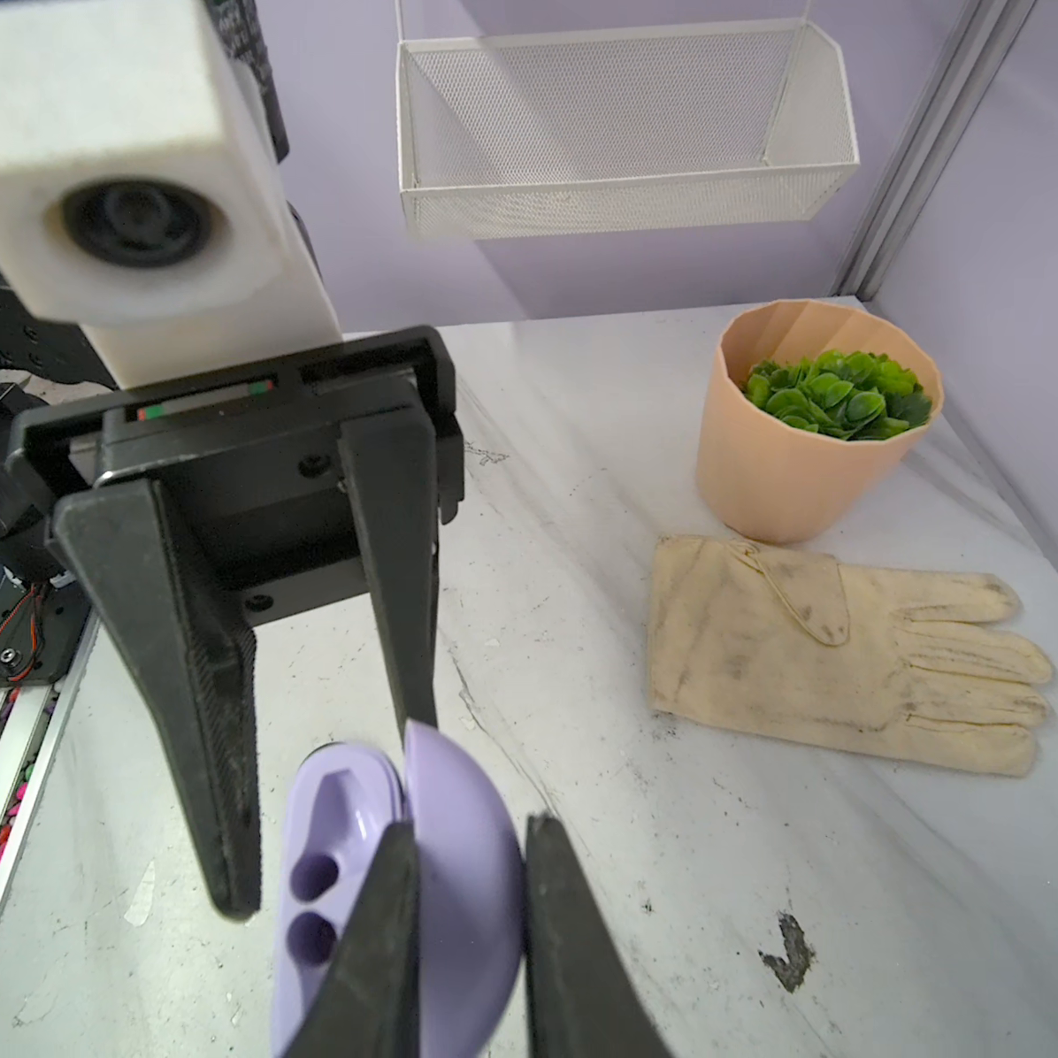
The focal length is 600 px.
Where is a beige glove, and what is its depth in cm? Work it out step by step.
Position in the image: (798, 647)
Opposite edges: (835, 747), (861, 566)
Apparent span = √((861 − 835)² + (747 − 566)²) = 183 px
Real span ≈ 12.9 cm
Depth = focal length × real span / apparent span = 600 × 12.9 / 183 = 42.3 cm
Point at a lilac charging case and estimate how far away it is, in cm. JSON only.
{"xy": [344, 798], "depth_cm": 11.1}
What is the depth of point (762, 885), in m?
0.330
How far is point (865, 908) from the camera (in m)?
0.321
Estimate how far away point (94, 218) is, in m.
0.079
